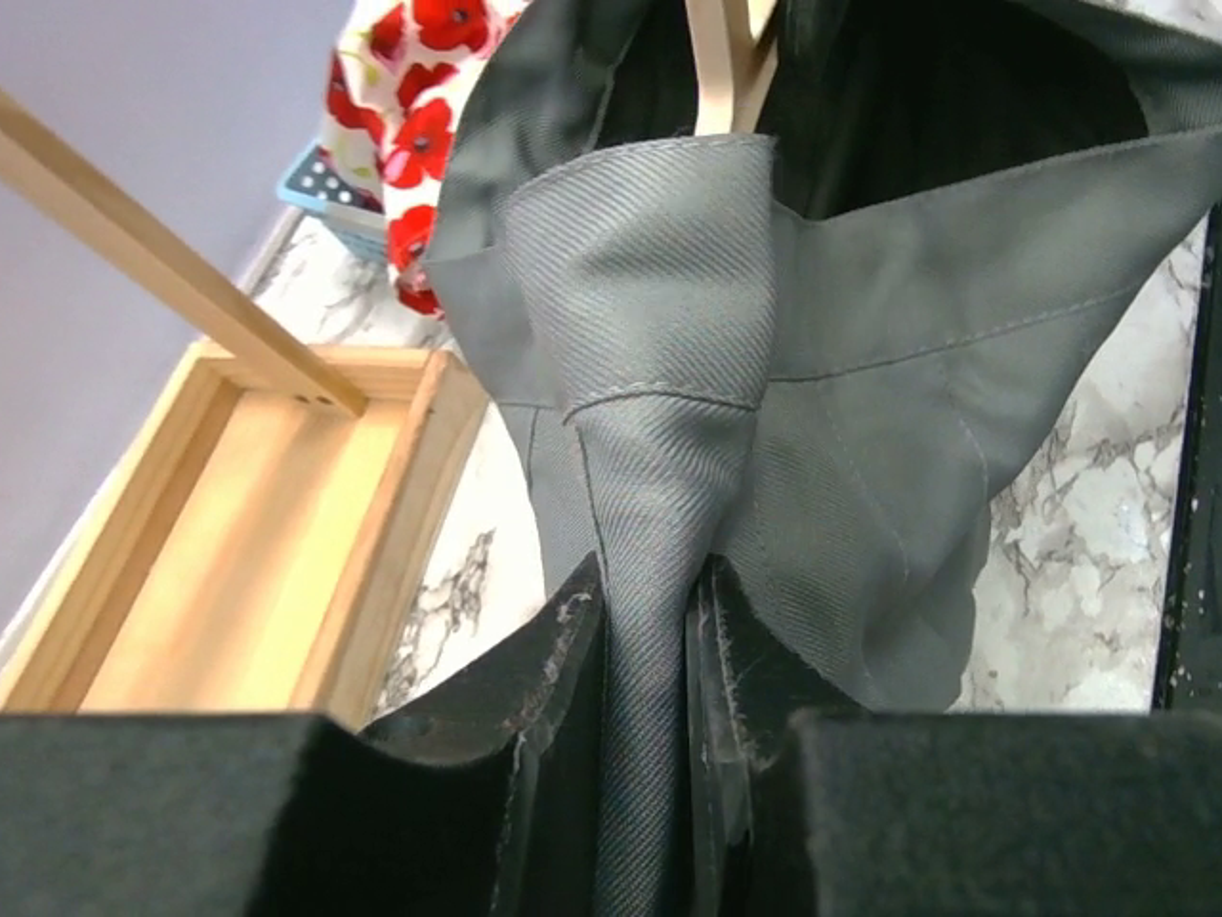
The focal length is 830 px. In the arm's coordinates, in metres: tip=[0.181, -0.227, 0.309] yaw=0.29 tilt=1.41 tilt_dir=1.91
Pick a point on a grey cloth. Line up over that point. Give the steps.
Grey cloth: at (732, 447)
Going straight down, the gripper lands at: (656, 572)
Error right in the picture ~ 0.021 m
Error up in the picture ~ 0.007 m
Picture right, in the arm's axes = (cos(yaw), sin(yaw)) = (cos(0.29), sin(0.29)) = (0.958, 0.286)
Picture up, in the arm's axes = (-sin(yaw), cos(yaw)) = (-0.286, 0.958)
Move = error right * picture right + error up * picture up = 0.021 * (0.958, 0.286) + 0.007 * (-0.286, 0.958) = (0.018, 0.013) m
New position = tip + move = (0.181, -0.227) + (0.018, 0.013) = (0.199, -0.214) m
Length of the move = sqrt(0.018**2 + 0.013**2) = 0.022 m
Already lined up (within 0.02 m)? 0.022 >= 0.02, so no
